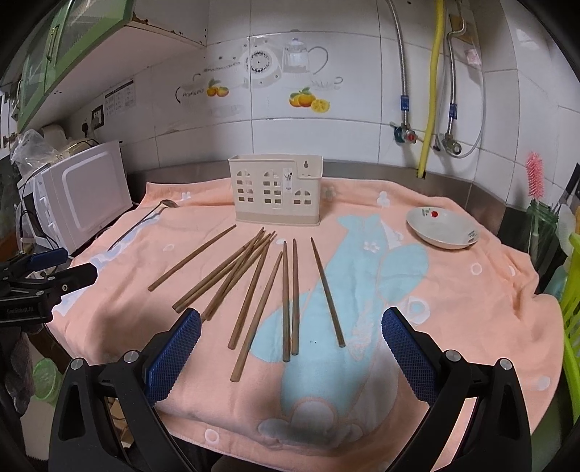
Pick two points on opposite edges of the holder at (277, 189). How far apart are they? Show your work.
Real span ≈ 18.8 cm
Opposite edges: (232, 189), (320, 190)
Span in pixels = √((320 - 232)² + (190 - 189)²) = 88 px
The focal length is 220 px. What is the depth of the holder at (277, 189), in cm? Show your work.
Depth = focal length × real span / span in pixels = 220 × 18.8 / 88 = 47.0 cm
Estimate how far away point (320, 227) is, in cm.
47.3
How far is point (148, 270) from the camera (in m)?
0.35
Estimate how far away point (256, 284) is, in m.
0.32
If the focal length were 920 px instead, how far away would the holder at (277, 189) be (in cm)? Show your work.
Depth = focal length × real span / span in pixels = 920 × 18.8 / 88 = 196.5 cm
